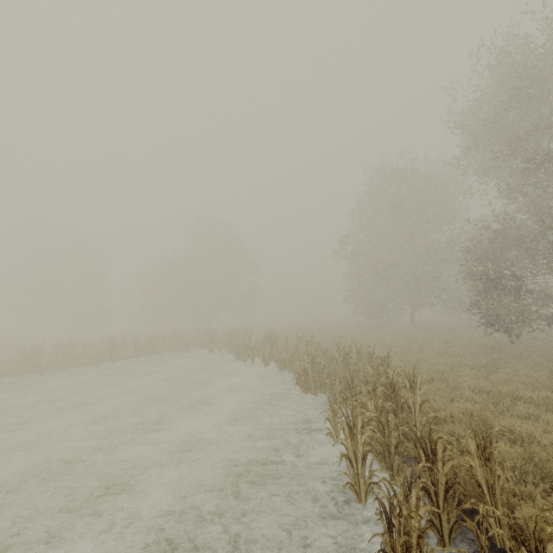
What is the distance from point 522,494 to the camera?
16.1ft

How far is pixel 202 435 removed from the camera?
9.11 m

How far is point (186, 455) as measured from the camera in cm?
796

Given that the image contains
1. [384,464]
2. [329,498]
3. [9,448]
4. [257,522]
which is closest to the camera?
[257,522]

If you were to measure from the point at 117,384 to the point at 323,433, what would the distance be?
12.7 metres

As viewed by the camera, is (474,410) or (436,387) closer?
(474,410)

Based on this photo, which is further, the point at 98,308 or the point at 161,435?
the point at 98,308

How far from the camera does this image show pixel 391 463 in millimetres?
5766

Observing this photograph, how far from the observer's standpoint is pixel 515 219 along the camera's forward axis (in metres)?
14.5

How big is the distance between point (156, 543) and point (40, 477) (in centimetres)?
476

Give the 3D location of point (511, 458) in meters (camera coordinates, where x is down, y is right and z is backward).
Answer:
(3.66, 4.72, -5.56)

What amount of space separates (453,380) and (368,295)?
23.2 metres

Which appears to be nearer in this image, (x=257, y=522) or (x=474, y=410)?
(x=257, y=522)

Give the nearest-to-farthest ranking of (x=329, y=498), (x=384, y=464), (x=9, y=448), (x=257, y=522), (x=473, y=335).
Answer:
(x=257, y=522) < (x=329, y=498) < (x=384, y=464) < (x=9, y=448) < (x=473, y=335)

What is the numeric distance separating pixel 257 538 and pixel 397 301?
104 ft

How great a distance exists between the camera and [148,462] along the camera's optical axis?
7.76 m

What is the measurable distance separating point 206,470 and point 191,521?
172 cm

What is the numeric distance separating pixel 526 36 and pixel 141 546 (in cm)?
2449

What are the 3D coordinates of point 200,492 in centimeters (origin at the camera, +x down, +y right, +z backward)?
(492, -174, -628)
